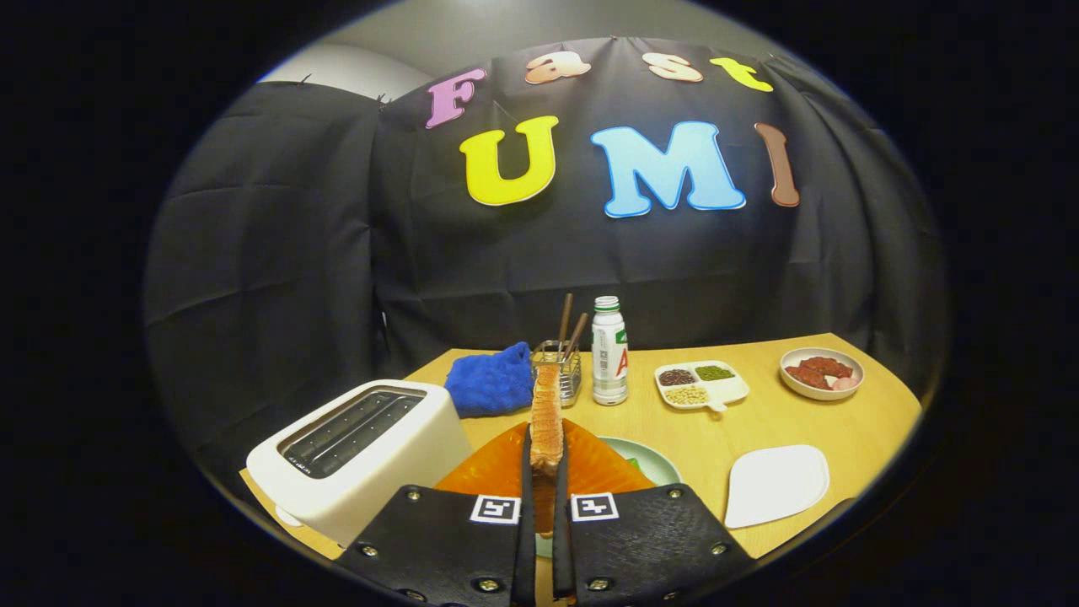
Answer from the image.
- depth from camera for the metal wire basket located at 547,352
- Around 54.2cm.
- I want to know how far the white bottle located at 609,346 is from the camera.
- Around 42.2cm.
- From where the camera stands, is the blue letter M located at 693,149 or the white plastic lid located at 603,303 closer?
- The white plastic lid.
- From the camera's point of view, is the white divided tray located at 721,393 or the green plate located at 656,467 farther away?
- The white divided tray.
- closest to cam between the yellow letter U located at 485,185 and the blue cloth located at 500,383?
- The blue cloth.
